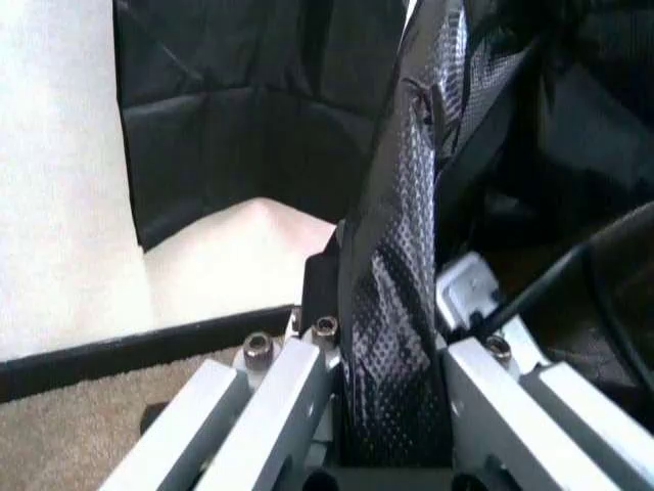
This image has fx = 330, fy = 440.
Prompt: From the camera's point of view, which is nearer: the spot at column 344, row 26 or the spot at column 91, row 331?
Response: Of the spot at column 344, row 26 and the spot at column 91, row 331, the shallower in depth is the spot at column 344, row 26.

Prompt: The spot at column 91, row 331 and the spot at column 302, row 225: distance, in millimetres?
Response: In the real scene, the spot at column 91, row 331 and the spot at column 302, row 225 are separated by 304 mm, point to point.

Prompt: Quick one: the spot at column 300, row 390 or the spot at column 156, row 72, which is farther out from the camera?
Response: From the camera's viewpoint, the farther of the spot at column 156, row 72 and the spot at column 300, row 390 is the spot at column 156, row 72.

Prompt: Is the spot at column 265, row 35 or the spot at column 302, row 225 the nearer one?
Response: Looking at the spot at column 265, row 35 and the spot at column 302, row 225, the camera sits closer to the spot at column 265, row 35.

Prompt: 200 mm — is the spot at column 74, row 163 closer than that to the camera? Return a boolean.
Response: false

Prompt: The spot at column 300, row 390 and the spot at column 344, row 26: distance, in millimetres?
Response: The direct distance between the spot at column 300, row 390 and the spot at column 344, row 26 works out to 339 mm.

